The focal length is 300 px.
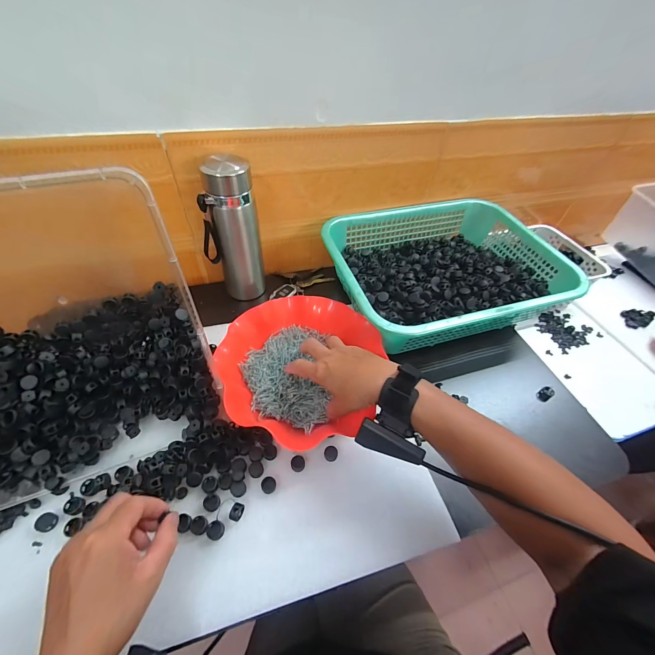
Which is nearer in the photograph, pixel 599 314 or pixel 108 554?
pixel 108 554

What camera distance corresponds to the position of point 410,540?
32.9cm

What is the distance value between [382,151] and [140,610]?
0.64m

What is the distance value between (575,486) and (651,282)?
3.116ft

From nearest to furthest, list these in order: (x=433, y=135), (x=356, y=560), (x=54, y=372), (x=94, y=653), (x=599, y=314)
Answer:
(x=94, y=653), (x=356, y=560), (x=54, y=372), (x=433, y=135), (x=599, y=314)

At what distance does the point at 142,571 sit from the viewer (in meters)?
0.24

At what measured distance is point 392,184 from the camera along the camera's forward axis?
57.8cm

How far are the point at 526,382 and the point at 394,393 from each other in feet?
1.06

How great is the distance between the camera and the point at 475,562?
935 millimetres

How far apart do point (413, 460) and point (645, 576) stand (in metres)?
0.16

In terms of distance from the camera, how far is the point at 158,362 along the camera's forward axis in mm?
414

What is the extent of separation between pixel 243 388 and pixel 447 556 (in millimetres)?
1000

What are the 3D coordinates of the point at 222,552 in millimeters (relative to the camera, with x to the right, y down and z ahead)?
(-111, 237, 320)

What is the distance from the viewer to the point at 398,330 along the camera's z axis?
40.6 centimetres

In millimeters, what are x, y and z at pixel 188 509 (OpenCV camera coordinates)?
(-153, 201, 334)

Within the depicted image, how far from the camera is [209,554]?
1.041ft

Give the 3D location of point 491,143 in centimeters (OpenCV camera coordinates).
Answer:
(30.0, -33.6, 55.5)

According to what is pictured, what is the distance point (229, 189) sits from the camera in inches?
16.84

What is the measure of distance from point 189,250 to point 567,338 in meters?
0.83

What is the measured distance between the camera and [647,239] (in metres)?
0.82

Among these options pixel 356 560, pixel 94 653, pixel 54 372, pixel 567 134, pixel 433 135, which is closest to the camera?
pixel 94 653

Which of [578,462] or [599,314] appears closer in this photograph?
[578,462]

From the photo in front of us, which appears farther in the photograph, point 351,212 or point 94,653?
point 351,212
